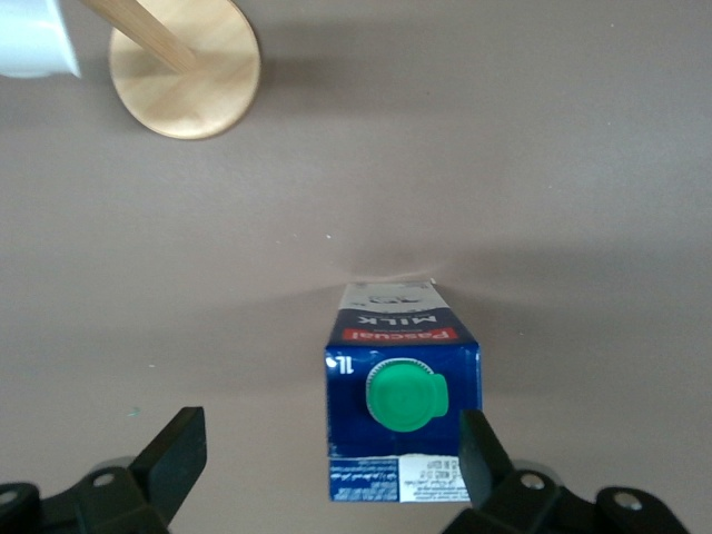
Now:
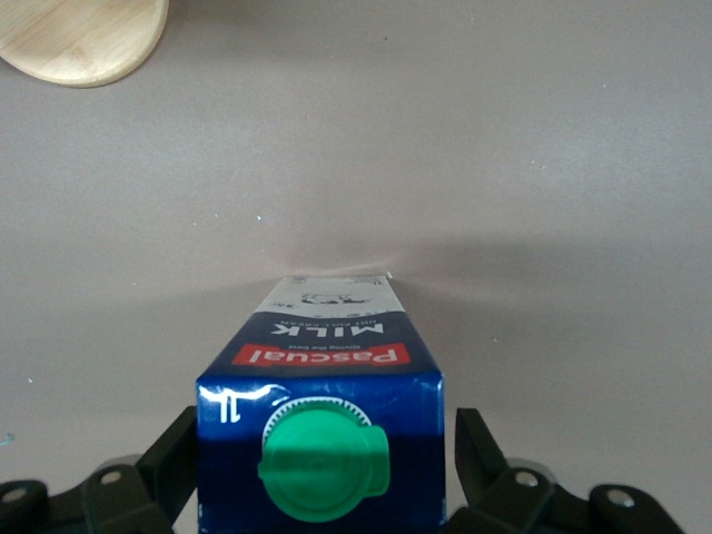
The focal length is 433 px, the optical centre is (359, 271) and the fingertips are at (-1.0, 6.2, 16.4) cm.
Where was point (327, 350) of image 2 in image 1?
[400, 332]
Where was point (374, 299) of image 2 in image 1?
[424, 299]
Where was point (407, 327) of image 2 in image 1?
[453, 318]
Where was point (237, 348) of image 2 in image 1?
[341, 331]
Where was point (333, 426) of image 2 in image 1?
[412, 374]
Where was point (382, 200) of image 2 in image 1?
[426, 221]
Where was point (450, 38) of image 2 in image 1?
[479, 91]
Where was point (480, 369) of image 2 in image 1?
[508, 357]
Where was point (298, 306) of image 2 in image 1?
[369, 305]
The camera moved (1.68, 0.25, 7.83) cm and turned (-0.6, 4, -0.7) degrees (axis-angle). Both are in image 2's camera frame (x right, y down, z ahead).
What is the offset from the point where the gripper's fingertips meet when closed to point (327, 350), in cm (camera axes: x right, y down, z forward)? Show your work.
In image 1: (400, 332)
Lens distortion: small
With the camera's turn undone = (400, 332) rotated by (0.6, -4, 0.7) degrees = (369, 327)
Parallax in x = 369 - 327 = 42 px
Pixels from centre = 369 - 359 = 10 px
Depth = (focal length × move right - pixels from centre × move ahead) / parallax = (433 × 1.68 - 10 × 7.83) / 42 = (727.44 - 78.3) / 42 = 649.14 / 42 = 15.5 cm
Right of the camera = (x - centre x) × depth / focal length = (327 - 359) × 15.5 / 433 = -1.1 cm
Down from the camera = (y - centre y) × depth / focal length = (350 - 271) × 15.5 / 433 = 2.8 cm
From the fingertips = (right, down, depth) - fingertips = (-1.1, 2.8, 15.5) - (-1.0, 6.2, 16.4) = (-0.1, -3.4, -0.9) cm
Between the fingers? no
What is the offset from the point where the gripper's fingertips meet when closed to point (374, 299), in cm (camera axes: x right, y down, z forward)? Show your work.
In image 1: (424, 299)
Lens distortion: small
With the camera's turn undone = (424, 299) rotated by (0.6, -4, 0.7) degrees = (393, 295)
Parallax in x = 393 - 374 = 19 px
Pixels from centre = 393 - 359 = 34 px
Depth = (focal length × move right - pixels from centre × move ahead) / parallax = (433 × 1.68 - 34 × 7.83) / 19 = (727.44 - 266.22) / 19 = 461.22 / 19 = 24.3 cm
Right of the camera = (x - centre x) × depth / focal length = (374 - 359) × 24.3 / 433 = 0.8 cm
Down from the camera = (y - centre y) × depth / focal length = (299 - 271) × 24.3 / 433 = 1.6 cm
From the fingertips = (right, down, depth) - fingertips = (0.8, 1.6, 24.3) - (-1.0, 6.2, 16.4) = (1.8, -4.6, 7.9) cm
Between the fingers? no
